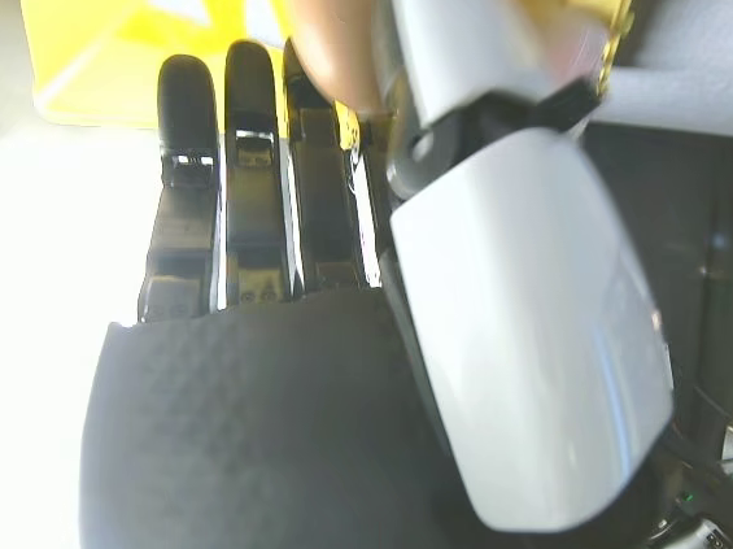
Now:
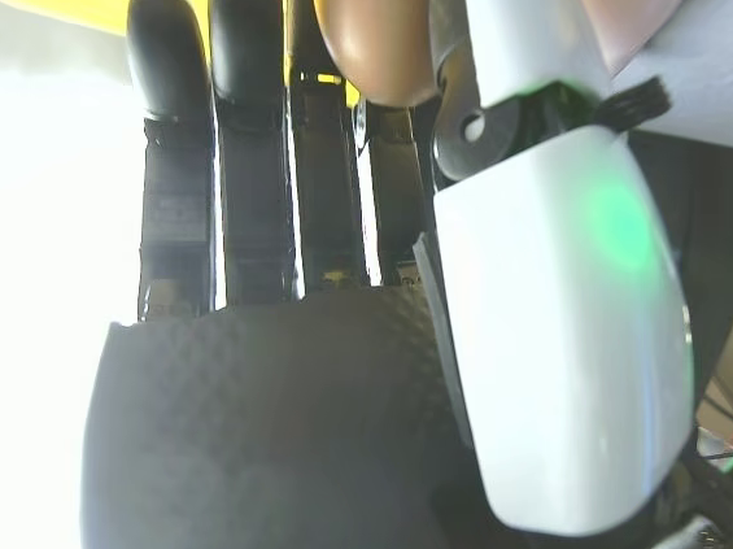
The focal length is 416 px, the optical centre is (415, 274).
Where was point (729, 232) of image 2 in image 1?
out of view
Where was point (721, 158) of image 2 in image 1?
out of view
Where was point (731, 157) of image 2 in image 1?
out of view
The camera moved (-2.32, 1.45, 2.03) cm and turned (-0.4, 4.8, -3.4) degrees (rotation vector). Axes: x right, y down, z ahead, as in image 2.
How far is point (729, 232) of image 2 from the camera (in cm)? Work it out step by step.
Same point in image 1: out of view, so can't triangulate
Estimated depth ≈ 94.1 cm
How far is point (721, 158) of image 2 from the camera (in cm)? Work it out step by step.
Same point in image 1: out of view, so can't triangulate
Estimated depth ≈ 91.6 cm
